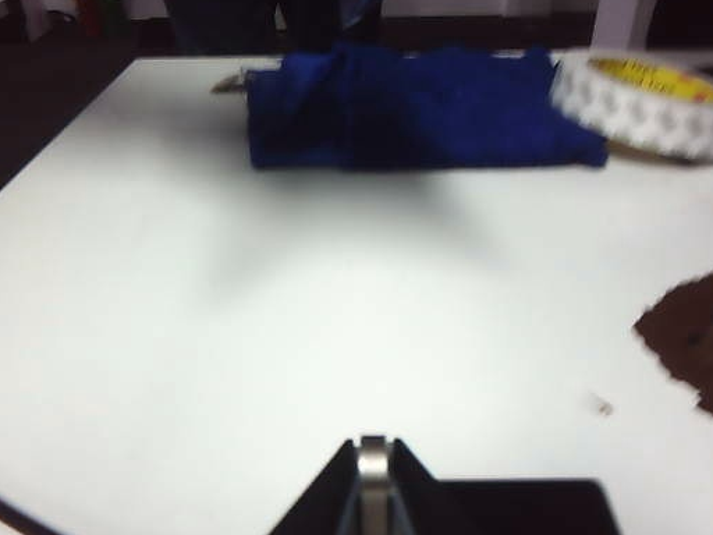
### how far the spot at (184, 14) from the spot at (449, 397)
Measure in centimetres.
around 69.5 cm

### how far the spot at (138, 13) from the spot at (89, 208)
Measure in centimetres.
around 362.4 cm

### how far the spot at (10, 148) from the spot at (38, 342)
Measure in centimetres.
around 230.5 cm

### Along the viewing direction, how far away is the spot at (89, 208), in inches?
around 12.8 in

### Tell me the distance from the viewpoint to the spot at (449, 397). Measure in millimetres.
around 210 mm

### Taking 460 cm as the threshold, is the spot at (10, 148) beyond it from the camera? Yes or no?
no

